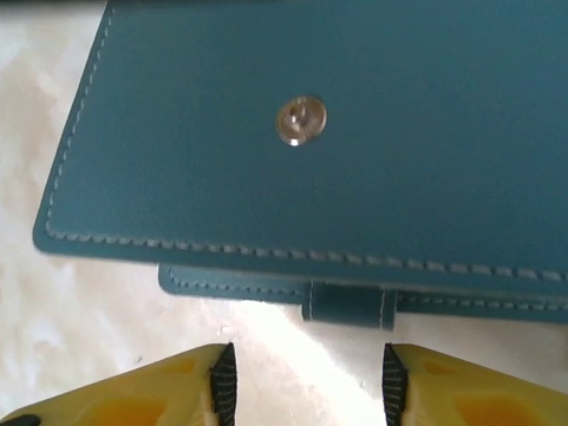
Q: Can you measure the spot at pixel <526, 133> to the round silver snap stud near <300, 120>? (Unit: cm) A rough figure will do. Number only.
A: 4
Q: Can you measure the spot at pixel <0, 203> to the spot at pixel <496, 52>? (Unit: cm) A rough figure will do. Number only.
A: 15
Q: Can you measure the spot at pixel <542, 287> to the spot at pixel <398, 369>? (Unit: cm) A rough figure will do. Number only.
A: 3
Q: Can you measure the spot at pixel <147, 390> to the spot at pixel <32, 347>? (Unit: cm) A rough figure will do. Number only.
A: 10
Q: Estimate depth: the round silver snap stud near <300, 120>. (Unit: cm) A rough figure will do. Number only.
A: 8
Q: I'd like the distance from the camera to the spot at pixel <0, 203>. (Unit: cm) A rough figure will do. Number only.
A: 15
